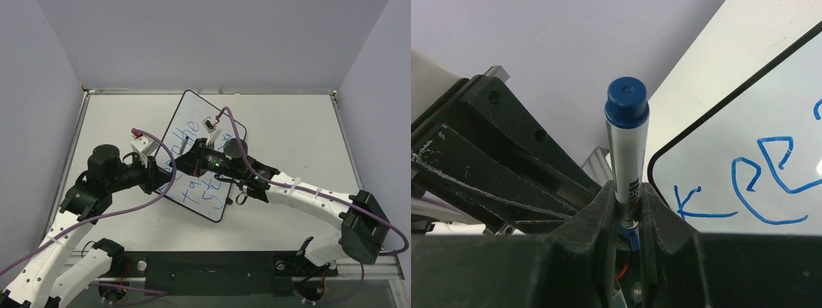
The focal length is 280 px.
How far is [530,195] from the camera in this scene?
0.16m

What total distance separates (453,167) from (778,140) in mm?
212

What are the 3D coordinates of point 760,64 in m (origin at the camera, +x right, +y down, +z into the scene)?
(0.231, -0.145, 0.432)

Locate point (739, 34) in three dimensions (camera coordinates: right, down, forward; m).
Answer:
(0.224, -0.219, 0.493)

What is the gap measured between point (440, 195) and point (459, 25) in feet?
1.46

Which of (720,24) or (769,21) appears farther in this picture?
(720,24)

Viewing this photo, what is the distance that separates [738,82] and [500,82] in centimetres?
40.7

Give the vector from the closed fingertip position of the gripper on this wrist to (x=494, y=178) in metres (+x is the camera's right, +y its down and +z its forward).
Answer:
(-0.071, -0.005, 0.003)

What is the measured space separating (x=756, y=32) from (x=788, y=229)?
1.270 ft

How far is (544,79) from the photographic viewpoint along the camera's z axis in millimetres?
588

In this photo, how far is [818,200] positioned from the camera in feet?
0.62

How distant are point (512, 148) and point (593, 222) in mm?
95

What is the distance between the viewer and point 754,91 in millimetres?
208

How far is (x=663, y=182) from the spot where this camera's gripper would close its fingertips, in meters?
0.12

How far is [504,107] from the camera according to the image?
0.520 ft

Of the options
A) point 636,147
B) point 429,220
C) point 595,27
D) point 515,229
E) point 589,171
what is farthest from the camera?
point 589,171

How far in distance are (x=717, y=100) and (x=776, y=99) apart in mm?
287

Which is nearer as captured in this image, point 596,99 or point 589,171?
point 596,99

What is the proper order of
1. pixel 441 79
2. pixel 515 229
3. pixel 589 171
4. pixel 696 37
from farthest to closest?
pixel 589 171
pixel 696 37
pixel 515 229
pixel 441 79

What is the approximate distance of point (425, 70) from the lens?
149 mm

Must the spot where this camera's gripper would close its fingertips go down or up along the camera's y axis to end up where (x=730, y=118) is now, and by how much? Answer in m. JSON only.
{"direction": "up", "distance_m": 0.046}

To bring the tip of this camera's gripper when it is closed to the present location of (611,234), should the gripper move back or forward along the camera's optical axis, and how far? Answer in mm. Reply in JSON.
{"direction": "back", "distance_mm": 50}

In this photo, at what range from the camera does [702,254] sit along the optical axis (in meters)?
0.03

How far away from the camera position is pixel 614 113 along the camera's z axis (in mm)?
69

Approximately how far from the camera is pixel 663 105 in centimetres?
58.6

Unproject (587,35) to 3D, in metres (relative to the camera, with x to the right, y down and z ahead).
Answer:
(-0.057, -0.239, 0.566)
